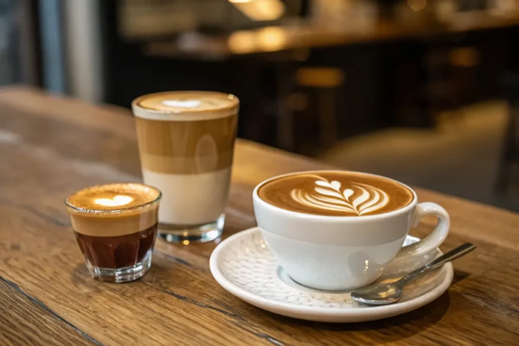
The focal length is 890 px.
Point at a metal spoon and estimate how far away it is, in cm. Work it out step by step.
Pixel: (397, 286)
Opposite edges: (361, 302), (474, 245)
Span in the image = √((474 - 361)² + (302 - 245)²) = 127 px
Real span ≈ 8.2 cm
Depth = focal length · real span / span in the image = 890 · 8.2 / 127 = 57.5 cm
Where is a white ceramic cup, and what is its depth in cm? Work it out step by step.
Pixel: (344, 241)
Opposite edges: (266, 244), (446, 236)
Span in the image = √((446 - 266)² + (244 - 236)²) = 180 px
Real span ≈ 11.4 cm
Depth = focal length · real span / span in the image = 890 · 11.4 / 180 = 56.4 cm
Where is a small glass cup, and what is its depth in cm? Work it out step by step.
Pixel: (116, 229)
Opposite edges: (112, 184), (120, 281)
Span in the image = √((120 - 112)² + (281 - 184)²) = 97 px
Real span ≈ 6.8 cm
Depth = focal length · real span / span in the image = 890 · 6.8 / 97 = 62.4 cm
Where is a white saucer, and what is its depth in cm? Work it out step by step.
Pixel: (305, 302)
Opposite edges: (212, 273), (444, 291)
Span in the image = √((444 - 212)² + (291 - 273)²) = 233 px
Real span ≈ 15.4 cm
Depth = focal length · real span / span in the image = 890 · 15.4 / 233 = 58.8 cm
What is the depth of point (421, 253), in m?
0.60
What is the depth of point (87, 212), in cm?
60.3
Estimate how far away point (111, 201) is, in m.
0.63
